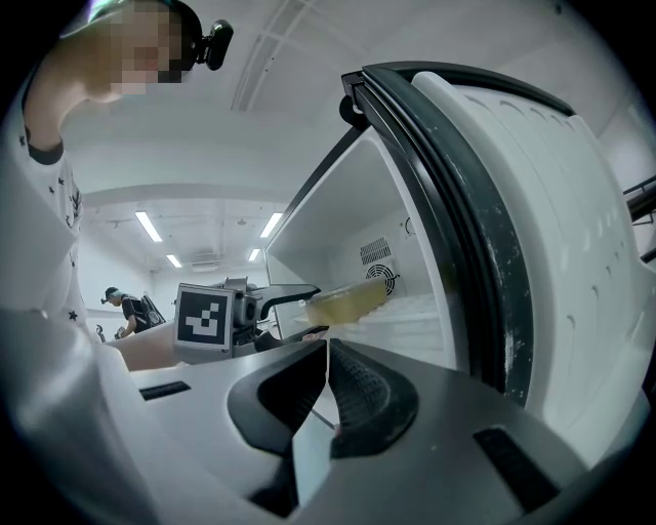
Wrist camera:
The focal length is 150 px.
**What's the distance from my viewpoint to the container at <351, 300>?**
Roughly 21.1 cm.

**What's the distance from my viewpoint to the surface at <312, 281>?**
Roughly 44.1 cm.

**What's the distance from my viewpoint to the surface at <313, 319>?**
Roughly 22.7 cm.

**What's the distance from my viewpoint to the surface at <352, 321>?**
Roughly 20.8 cm.

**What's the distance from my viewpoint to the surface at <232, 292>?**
Roughly 12.8 cm.

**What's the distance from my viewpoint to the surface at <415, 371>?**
Roughly 5.8 cm.

